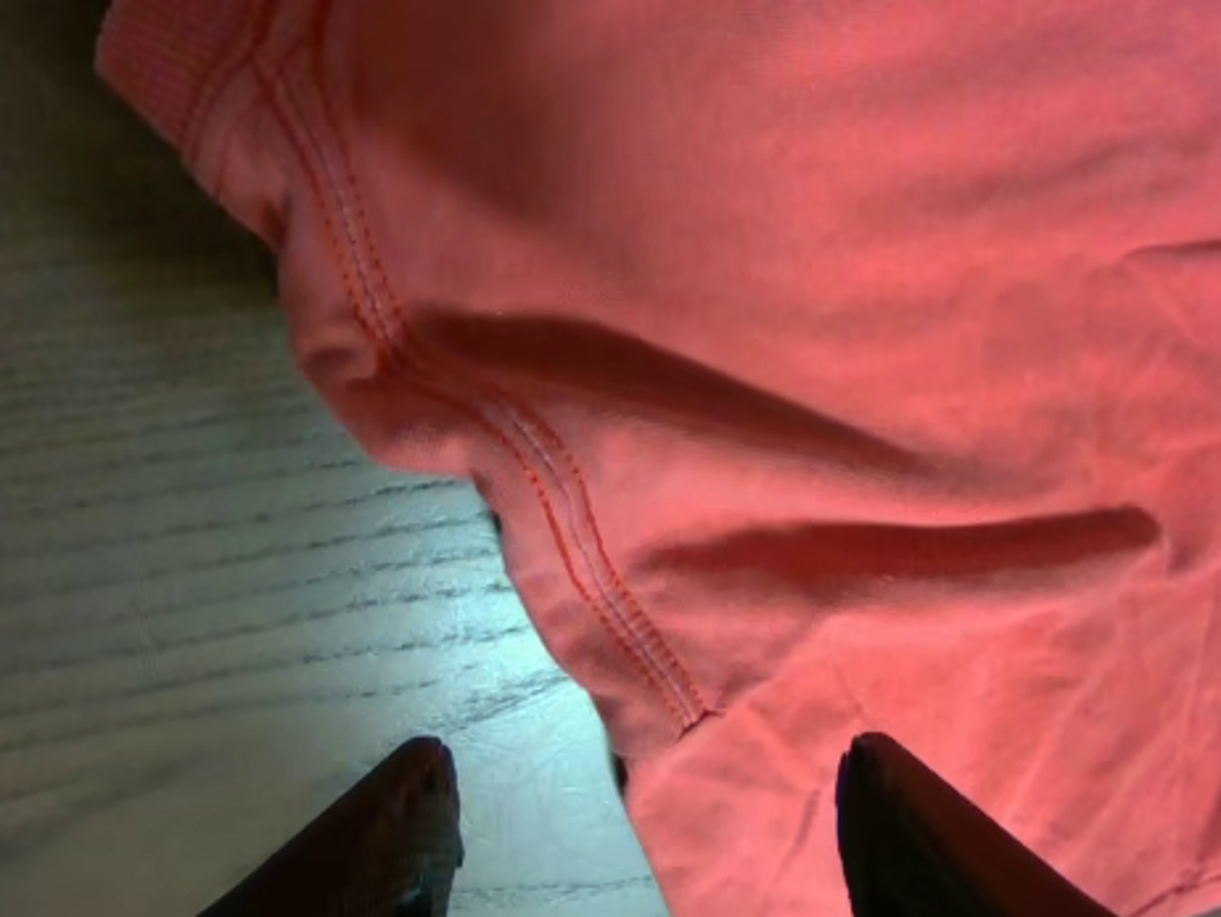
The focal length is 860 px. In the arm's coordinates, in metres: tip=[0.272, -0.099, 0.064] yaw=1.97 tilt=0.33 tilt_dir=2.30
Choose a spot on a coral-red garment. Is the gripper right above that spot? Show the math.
Coral-red garment: pixel (921, 321)
Where the gripper would land: (534, 552)
Gap right in the image ~ 0.082 m
Gap up in the image ~ 0.036 m
Image right, in the arm's axes = (cos(yaw), sin(yaw)) = (cos(1.97), sin(1.97)) = (-0.389, 0.921)
Image up, in the arm's axes = (-sin(yaw), cos(yaw)) = (-0.921, -0.389)
Move = gap right * image right + gap up * image up = 0.082 * (-0.389, 0.921) + 0.036 * (-0.921, -0.389) = (-0.065, 0.062) m
Goal = tip + move = (0.272, -0.099) + (-0.065, 0.062) = (0.207, -0.037) m
Distance to move = sqrt((-0.065)**2 + 0.062**2) = 0.090 m
Lined up (within 0.02 m)? 0.090 >= 0.02, so no
